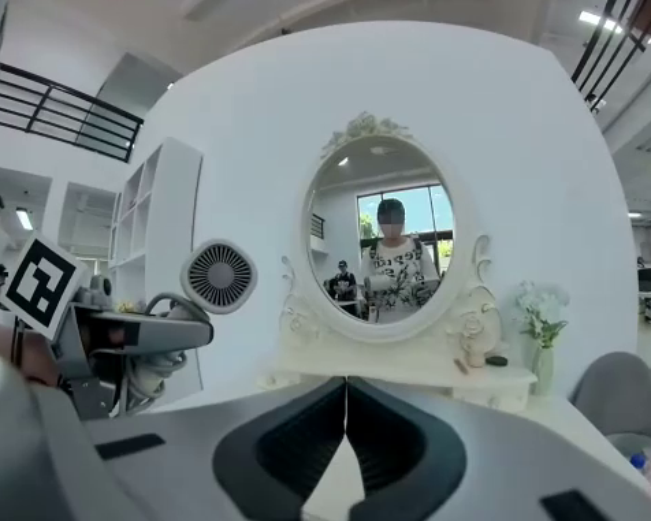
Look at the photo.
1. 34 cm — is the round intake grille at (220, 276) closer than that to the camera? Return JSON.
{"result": true}
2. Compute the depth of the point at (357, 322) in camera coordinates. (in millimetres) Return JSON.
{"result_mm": 568}
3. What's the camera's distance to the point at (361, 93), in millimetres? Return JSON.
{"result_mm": 647}
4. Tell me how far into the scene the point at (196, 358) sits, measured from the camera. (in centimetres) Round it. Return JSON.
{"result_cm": 99}
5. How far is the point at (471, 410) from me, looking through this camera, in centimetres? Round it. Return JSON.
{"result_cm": 6}
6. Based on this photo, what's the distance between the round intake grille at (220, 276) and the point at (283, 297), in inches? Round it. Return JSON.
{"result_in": 21}
